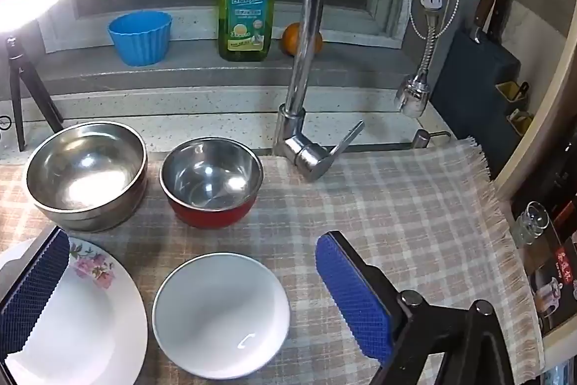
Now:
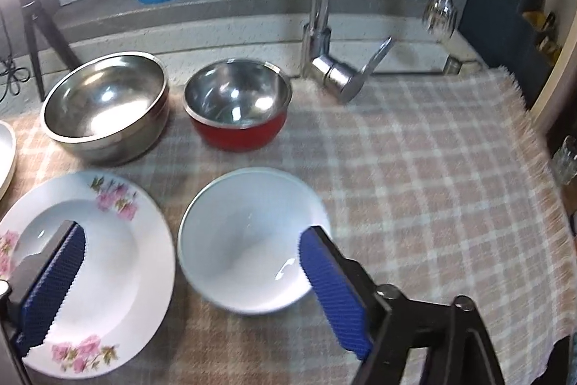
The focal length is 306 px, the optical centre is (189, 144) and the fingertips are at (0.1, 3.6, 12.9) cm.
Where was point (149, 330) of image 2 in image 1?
out of view
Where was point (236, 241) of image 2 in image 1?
[205, 313]
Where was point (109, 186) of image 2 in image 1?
[86, 253]
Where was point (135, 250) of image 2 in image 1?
[111, 316]
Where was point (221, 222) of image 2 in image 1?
[192, 297]
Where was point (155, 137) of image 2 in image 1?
[131, 209]
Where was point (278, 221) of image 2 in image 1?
[243, 298]
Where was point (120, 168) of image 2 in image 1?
[96, 234]
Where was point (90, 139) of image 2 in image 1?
[71, 211]
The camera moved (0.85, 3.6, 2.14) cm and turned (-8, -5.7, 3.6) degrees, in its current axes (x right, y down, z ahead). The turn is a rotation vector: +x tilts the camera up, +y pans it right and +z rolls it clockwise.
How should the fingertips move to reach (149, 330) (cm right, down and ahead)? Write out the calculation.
Same point in image 1: out of view, so can't triangulate
Depth ≈ 20.2 cm
Right of the camera ≈ -3.0 cm
Down from the camera ≈ 14.2 cm
From the fingertips = (right, down, depth) − fingertips = (-3.0, 14.2, 20.2) − (0.1, 3.6, 12.9) = (-3.1, 10.6, 7.3) cm
Would closing now pinch that exact spot? no
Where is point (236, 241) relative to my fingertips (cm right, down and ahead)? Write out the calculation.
Same point in image 1: (205, 313)
Lens distortion: too large to triangulate
Depth ≈ 24.9 cm
Right of the camera ≈ 4.0 cm
Down from the camera ≈ 8.2 cm
From the fingertips = (right, down, depth) − fingertips = (4.0, 8.2, 24.9) − (0.1, 3.6, 12.9) = (3.9, 4.6, 12.0) cm
Would closing now pinch that exact spot? no
